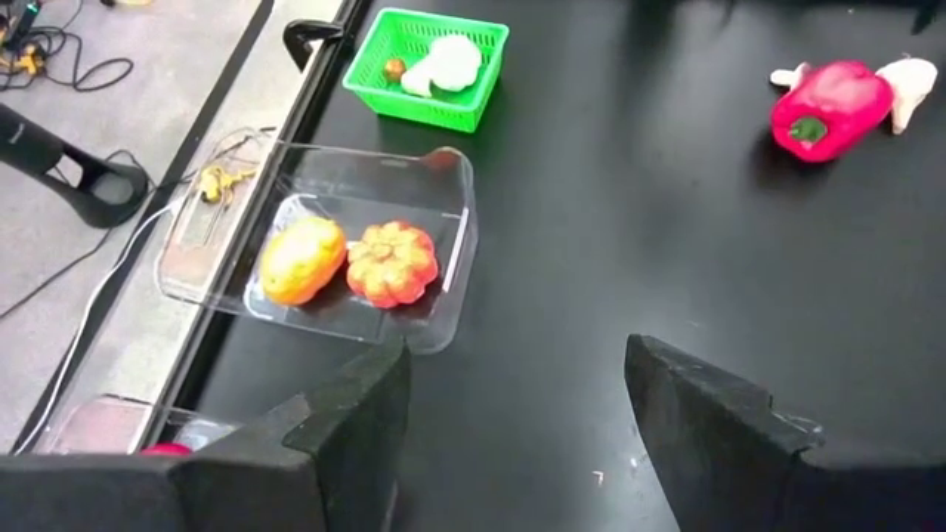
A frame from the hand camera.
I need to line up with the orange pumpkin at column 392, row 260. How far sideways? 86 mm to the left
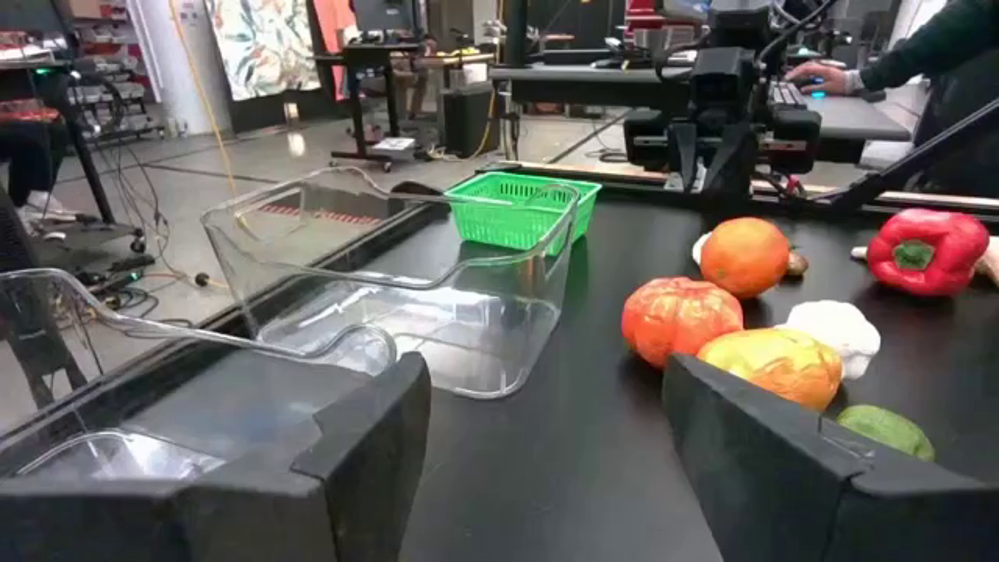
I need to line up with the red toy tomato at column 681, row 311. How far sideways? 107 mm to the right
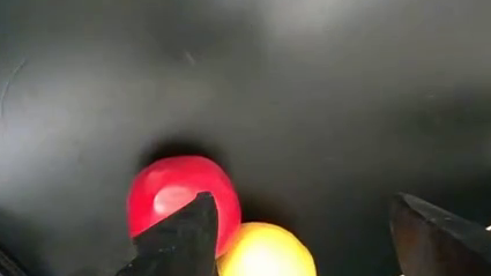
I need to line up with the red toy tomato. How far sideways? 68 mm to the left
